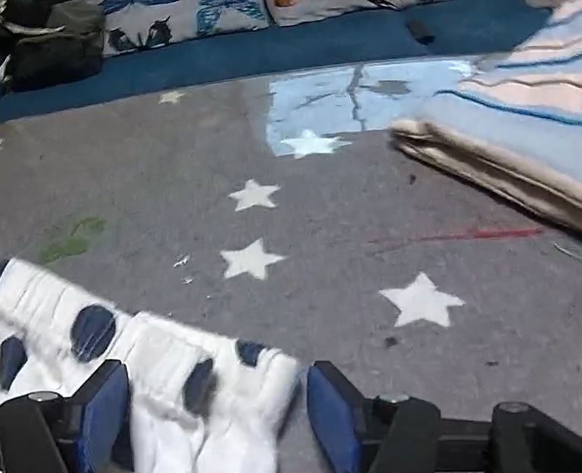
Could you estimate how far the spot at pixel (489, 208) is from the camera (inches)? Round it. About 9 in.
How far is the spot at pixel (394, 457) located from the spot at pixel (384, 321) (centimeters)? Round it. About 12 cm.
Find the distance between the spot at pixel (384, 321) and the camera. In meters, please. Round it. About 0.19 m.
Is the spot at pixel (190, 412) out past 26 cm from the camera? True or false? False.
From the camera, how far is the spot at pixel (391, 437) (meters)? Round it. About 0.08 m.
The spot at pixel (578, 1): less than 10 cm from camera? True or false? False.
